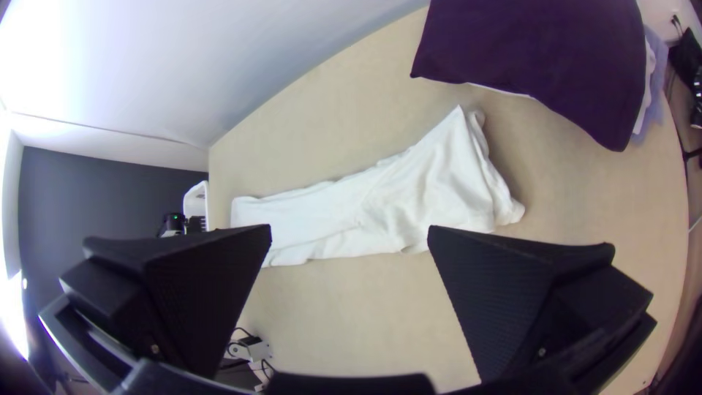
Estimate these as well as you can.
Prompt: Which object has the greater depth, point column 220, row 131 or point column 517, row 109?
Response: point column 220, row 131

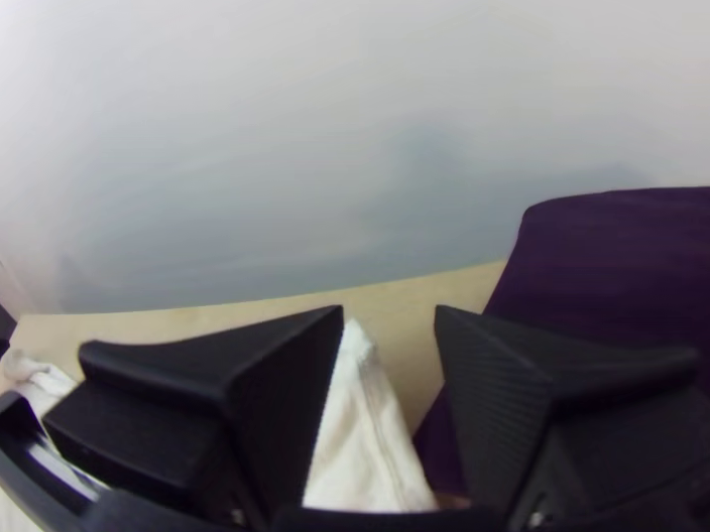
Prompt: Which object has the greater depth, point column 153, row 125 or point column 331, row 73?
Response: point column 153, row 125

